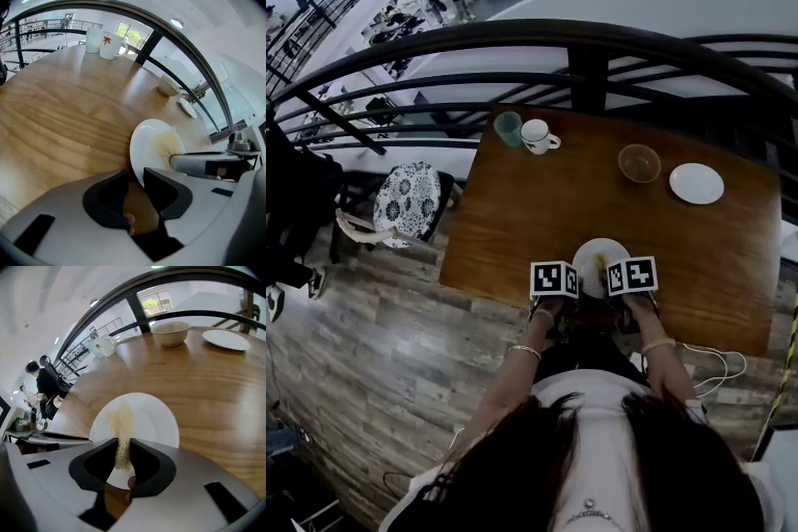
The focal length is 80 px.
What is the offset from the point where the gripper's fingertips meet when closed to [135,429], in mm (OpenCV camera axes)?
(20, -5, 15)

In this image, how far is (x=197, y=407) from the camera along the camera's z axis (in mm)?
101

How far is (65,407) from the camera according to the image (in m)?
0.280

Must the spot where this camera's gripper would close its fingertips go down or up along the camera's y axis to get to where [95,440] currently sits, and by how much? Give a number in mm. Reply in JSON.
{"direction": "down", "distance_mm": 26}

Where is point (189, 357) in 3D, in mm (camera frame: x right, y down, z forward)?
(134, -97, 153)

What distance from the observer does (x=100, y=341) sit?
0.274m

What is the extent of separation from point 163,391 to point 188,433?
0.078 metres

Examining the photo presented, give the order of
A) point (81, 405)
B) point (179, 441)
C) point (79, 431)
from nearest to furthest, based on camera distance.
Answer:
point (179, 441), point (79, 431), point (81, 405)

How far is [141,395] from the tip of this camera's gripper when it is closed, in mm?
76

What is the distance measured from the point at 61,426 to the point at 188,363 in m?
0.435

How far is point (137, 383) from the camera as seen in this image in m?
0.174

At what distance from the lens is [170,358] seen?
17.5 cm

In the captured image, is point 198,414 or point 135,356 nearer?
point 198,414

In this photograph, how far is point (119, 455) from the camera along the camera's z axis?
94 mm

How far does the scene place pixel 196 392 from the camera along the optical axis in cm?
11.2

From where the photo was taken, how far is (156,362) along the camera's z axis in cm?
18.6

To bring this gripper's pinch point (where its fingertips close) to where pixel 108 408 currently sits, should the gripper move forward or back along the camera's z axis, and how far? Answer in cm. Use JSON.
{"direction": "forward", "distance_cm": 5.1}

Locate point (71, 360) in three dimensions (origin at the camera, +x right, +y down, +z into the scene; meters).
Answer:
(-0.880, -0.567, 0.897)

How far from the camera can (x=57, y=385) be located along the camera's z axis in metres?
0.890

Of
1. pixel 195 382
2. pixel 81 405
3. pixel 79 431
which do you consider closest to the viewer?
pixel 195 382

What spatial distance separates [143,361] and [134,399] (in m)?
0.130

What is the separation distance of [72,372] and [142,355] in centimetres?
147.8

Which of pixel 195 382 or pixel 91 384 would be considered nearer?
pixel 195 382

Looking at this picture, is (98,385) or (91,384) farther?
(91,384)

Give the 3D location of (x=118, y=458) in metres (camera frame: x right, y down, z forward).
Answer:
(-0.019, 0.082, 0.093)

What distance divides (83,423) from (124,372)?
0.181 m

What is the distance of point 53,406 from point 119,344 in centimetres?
138.4
